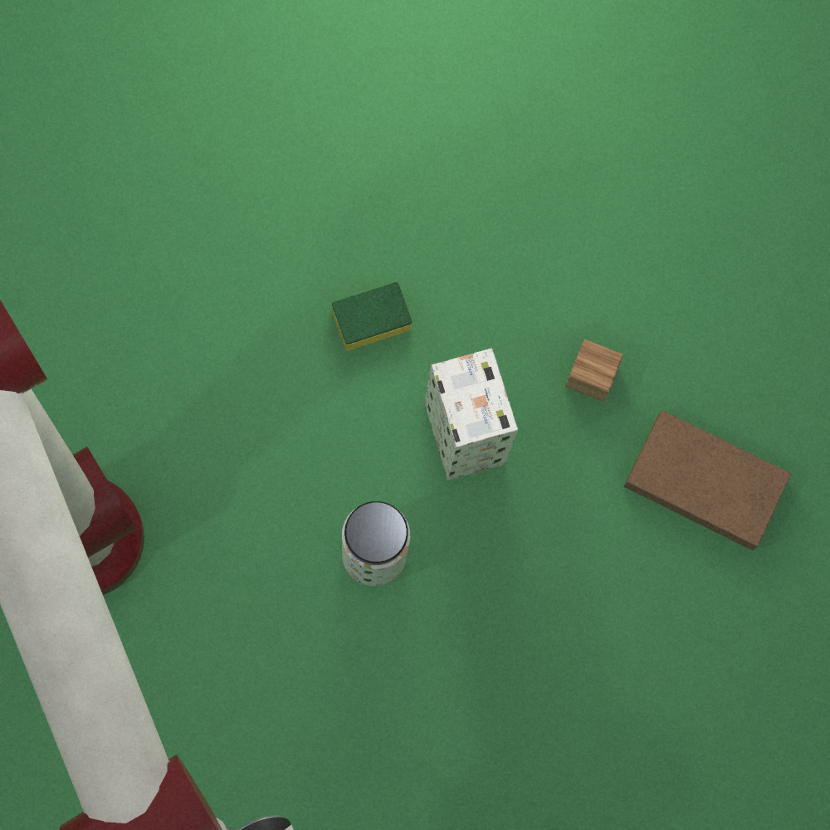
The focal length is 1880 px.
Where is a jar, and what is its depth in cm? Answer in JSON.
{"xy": [375, 543], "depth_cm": 208.9}
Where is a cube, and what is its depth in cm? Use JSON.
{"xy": [594, 370], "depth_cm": 225.0}
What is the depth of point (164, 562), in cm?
222.6
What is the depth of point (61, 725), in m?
1.611
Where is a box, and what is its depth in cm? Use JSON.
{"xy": [707, 480], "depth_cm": 224.4}
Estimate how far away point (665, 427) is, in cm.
225.7
